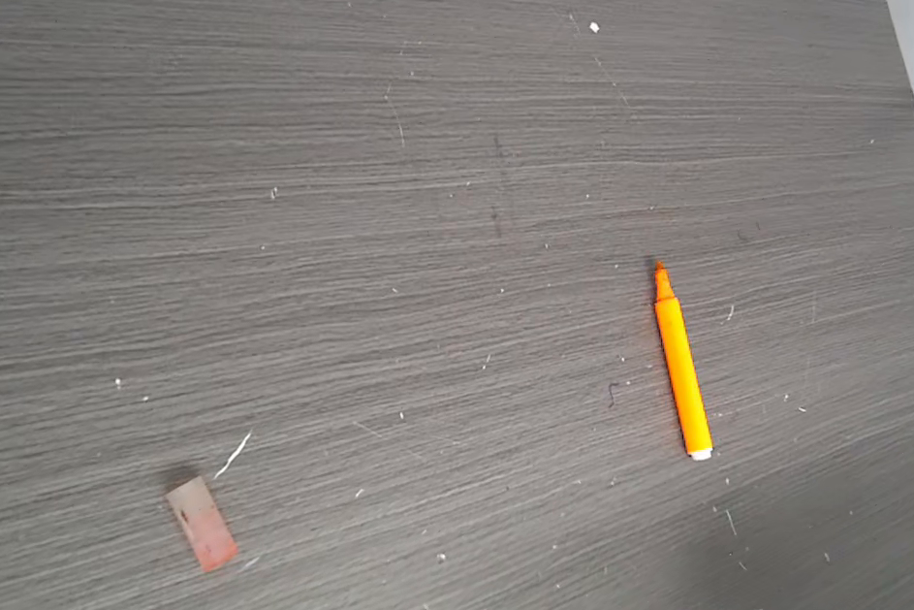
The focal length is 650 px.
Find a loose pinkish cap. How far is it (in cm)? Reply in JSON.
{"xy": [202, 523], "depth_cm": 27.6}
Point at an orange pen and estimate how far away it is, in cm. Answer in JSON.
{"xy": [681, 366], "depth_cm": 42.0}
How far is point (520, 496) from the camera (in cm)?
36.2
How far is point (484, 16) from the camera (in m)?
0.417
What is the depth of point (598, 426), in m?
0.394
